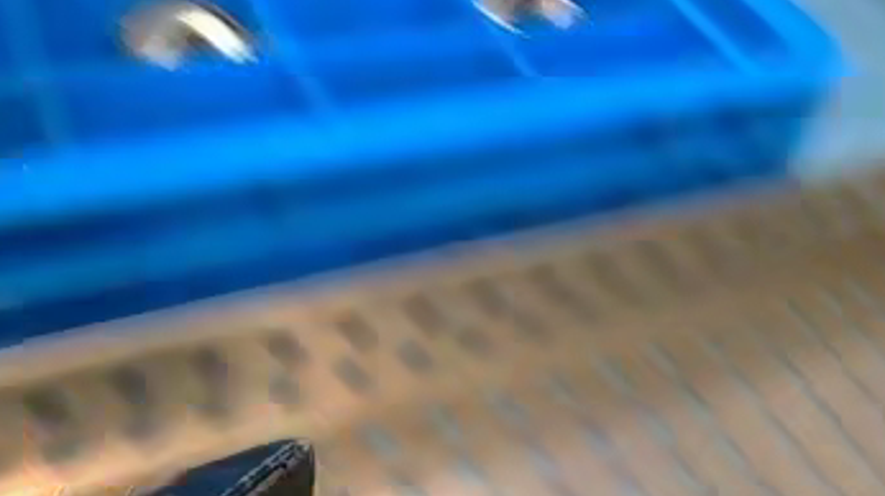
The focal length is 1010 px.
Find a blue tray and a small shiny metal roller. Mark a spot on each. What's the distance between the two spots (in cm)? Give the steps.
Blue tray: pixel (131, 208), depth ≈ 17.5 cm
Small shiny metal roller: pixel (170, 31), depth ≈ 25.1 cm
Offset across the image ≈ 6.0 cm
Depth offset = 25.1 − 17.5 = 7.6 cm
Total distance = √(offset across the image² + depth offset²) = √(6.0² + 7.6²) = 9.7 cm
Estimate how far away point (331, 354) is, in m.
0.201
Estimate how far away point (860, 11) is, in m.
0.408
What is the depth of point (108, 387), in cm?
17.7
